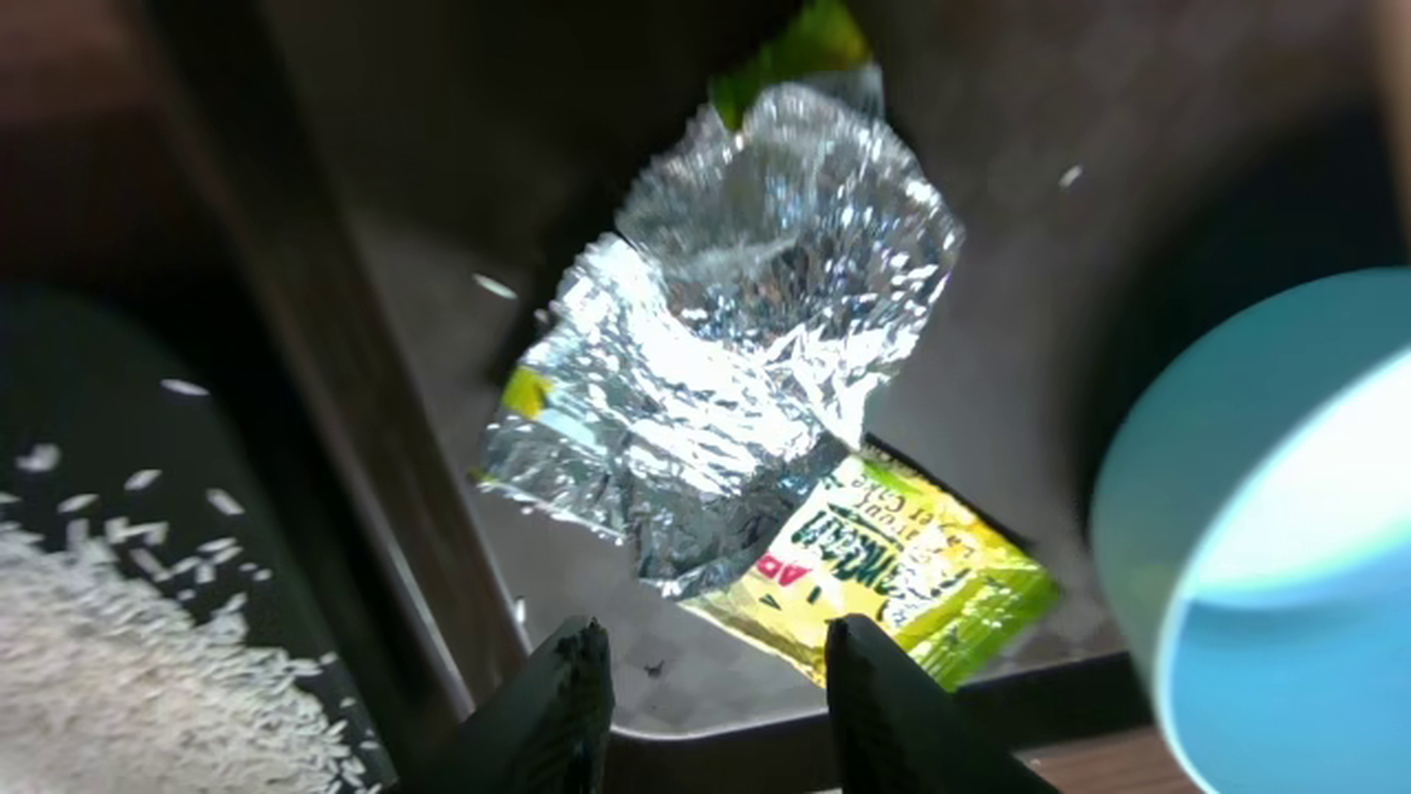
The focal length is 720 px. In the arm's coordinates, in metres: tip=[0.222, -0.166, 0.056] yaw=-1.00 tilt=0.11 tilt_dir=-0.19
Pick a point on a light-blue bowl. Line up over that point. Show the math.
Light-blue bowl: at (1222, 470)
Where the gripper would land: (686, 460)
Gap right in the image ≈ 0.088 m
Gap up in the image ≈ 0.013 m
Image right, in the arm's axes = (cos(yaw), sin(yaw)) = (cos(-1.00), sin(-1.00)) = (0.540, -0.841)
Image up, in the arm's axes = (-sin(yaw), cos(yaw)) = (0.841, 0.540)
Move = gap right · image right + gap up · image up = 0.088 · (0.540, -0.841) + 0.013 · (0.841, 0.540) = (0.058, -0.067) m
New position = tip + move = (0.222, -0.166) + (0.058, -0.067) = (0.280, -0.233) m
Distance to move = √(0.058² + (-0.067)²) = 0.089 m
Lined up before the move (within 0.02 m)? 0.089 ≥ 0.02, so no
